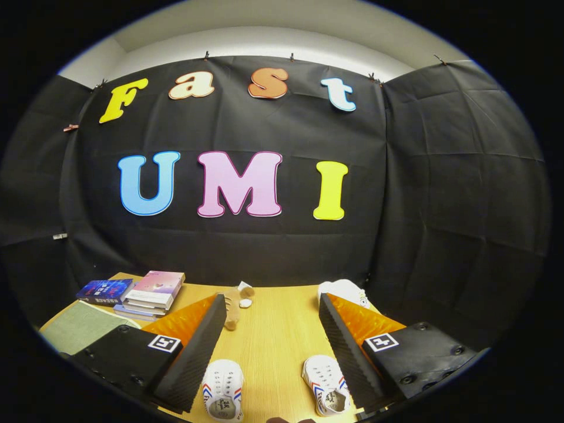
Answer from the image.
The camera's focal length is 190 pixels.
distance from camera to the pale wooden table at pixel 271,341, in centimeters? That's 41.6 centimeters.
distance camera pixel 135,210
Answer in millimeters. Close to 713 millimeters.
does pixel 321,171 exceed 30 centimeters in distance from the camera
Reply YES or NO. YES.
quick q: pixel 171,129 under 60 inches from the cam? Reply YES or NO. YES.
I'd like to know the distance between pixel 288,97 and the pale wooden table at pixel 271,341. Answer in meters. ~1.129 meters
